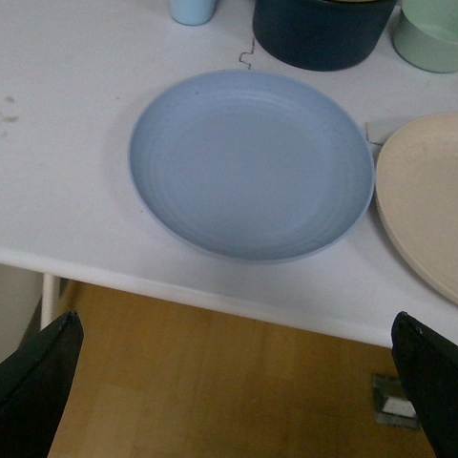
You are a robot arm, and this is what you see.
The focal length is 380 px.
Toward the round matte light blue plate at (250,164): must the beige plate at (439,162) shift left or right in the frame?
left
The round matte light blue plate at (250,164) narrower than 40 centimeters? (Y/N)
Y
